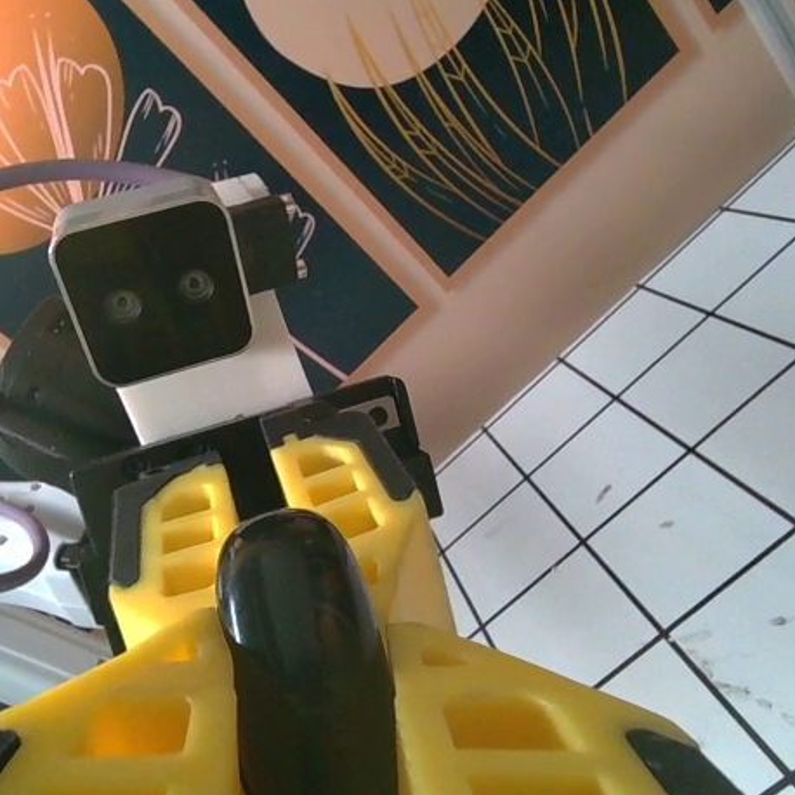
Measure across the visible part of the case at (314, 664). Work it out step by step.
Actual size ≈ 1.8 cm
Edge pixels: (234, 675), (385, 656)
Size in pixels = sqrt((385 - 234)^2 + (675 - 656)^2) = 152 px
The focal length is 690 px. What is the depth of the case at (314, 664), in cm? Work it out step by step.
Depth = focal length * actual size / size in pixels = 690 * 1.8 / 152 = 8.2 cm
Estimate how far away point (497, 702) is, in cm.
7.0
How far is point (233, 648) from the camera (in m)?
0.083
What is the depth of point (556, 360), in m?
0.678
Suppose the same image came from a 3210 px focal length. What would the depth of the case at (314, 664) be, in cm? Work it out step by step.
Depth = focal length * actual size / size in pixels = 3210 * 1.8 / 152 = 38.0 cm
